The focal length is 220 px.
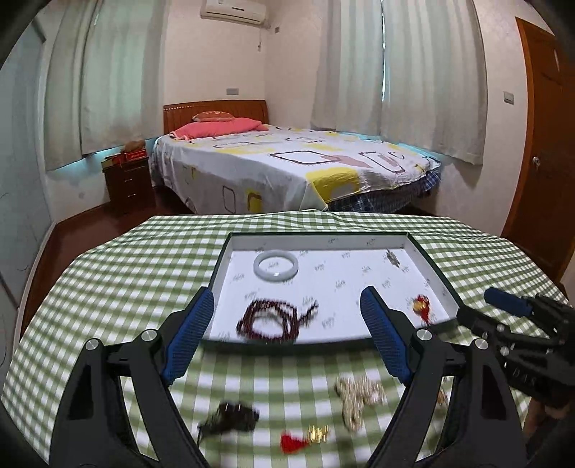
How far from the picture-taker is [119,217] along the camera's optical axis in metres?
1.581

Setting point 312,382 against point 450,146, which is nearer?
point 312,382

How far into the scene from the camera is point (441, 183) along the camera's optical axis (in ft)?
4.645

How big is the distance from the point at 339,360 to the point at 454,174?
1747 mm

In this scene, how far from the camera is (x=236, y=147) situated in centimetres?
103.7

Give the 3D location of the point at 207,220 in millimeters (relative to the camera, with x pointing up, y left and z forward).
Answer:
(31, 202, 531)

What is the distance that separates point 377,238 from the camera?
0.379 meters

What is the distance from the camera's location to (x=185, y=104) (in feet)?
6.263

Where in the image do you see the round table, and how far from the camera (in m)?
(108, 274), 0.298 m

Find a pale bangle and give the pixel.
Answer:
(276, 265)

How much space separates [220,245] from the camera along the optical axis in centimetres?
39.0

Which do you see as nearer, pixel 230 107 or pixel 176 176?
pixel 176 176

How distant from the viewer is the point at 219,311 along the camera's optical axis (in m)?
0.260

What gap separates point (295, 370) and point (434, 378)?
0.180m

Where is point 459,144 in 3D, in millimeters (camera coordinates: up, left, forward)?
(633, -1243, 1152)

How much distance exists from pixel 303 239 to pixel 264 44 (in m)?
3.099

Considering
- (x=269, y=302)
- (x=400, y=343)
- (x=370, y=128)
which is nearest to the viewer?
(x=400, y=343)

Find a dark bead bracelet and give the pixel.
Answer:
[273, 319]

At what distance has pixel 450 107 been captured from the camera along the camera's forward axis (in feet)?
3.562

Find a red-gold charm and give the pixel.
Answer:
(306, 437)

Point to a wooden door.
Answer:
(546, 162)

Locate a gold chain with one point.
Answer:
(359,394)

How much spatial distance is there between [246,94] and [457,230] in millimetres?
2764
